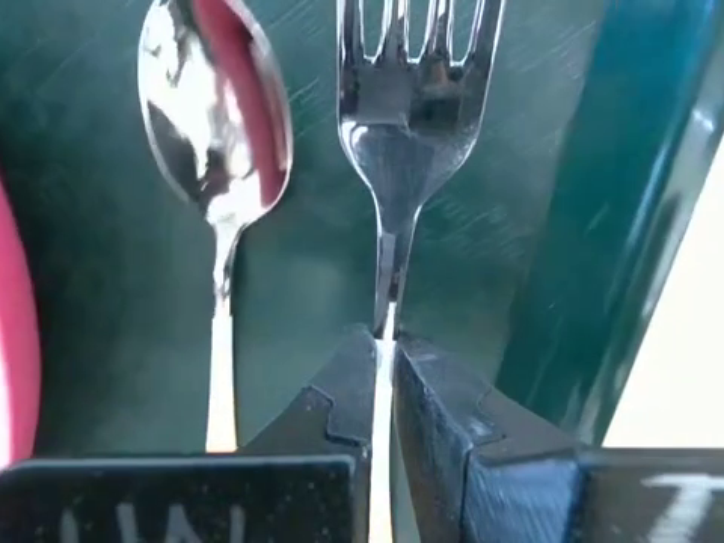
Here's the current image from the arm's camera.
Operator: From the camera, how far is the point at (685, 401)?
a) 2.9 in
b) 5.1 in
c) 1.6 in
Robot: b
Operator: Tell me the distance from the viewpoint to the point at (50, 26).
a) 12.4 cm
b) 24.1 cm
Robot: a
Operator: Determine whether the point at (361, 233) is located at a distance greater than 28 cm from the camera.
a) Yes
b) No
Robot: b
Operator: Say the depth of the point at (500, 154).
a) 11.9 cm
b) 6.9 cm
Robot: a
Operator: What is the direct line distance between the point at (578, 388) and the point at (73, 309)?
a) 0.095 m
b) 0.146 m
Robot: b
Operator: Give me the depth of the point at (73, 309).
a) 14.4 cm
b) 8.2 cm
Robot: a
